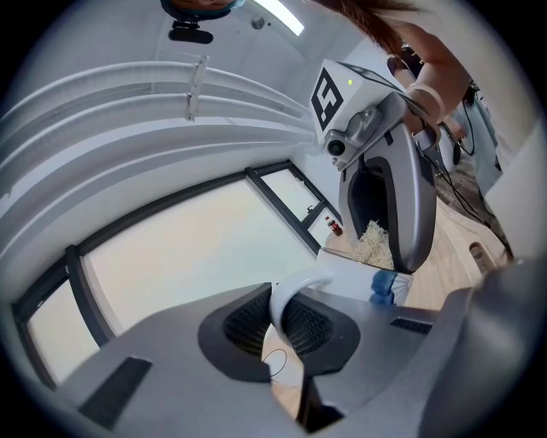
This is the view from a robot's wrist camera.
Distance to the surface at [212, 221] exceeds distance to the surface at [201, 247] by how much, in centimetres?
=> 13.3
which one is more distant the surface at [268, 275] or the surface at [303, 236]
=> surface at [303, 236]
Estimate how far from the lens the surface at [220, 195] is. I need it in centimetres.
=> 110.6
Please tell me the depth of the surface at [153, 242] as seen from the camera. I need it in centimetres.
=> 68.3
So how far away from us is the surface at [290, 291] in this picture, in centimetres?
=> 8.2
How far is the surface at [290, 291] away from the surface at [212, 221], in centimetres?
=> 100.4
